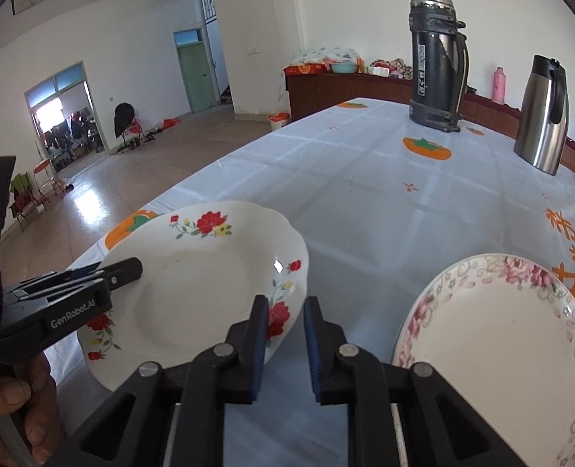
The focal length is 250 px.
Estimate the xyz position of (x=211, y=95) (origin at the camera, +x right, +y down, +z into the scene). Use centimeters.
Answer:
(-189.3, -351.9, 532.3)

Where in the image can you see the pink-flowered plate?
(500, 344)

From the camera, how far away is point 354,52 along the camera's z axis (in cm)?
203.9

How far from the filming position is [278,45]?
8.223 ft

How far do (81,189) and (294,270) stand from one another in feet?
14.099

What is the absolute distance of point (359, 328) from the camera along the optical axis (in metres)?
0.140

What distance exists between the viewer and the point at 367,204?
0.236 metres

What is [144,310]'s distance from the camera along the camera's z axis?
15.1 centimetres

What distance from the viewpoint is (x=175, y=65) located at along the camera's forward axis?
4.178 metres

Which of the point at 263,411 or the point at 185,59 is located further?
the point at 185,59

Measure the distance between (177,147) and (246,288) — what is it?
3.647 metres

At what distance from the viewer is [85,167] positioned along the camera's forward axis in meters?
3.644

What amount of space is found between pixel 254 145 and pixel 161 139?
4299 millimetres

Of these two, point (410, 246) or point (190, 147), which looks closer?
point (410, 246)

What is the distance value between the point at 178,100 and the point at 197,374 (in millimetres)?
6076

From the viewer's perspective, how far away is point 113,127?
366.3 cm

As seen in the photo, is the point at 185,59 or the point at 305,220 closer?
the point at 305,220

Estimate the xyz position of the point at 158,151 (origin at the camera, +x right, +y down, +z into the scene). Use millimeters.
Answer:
(-1965, -1270, 3240)
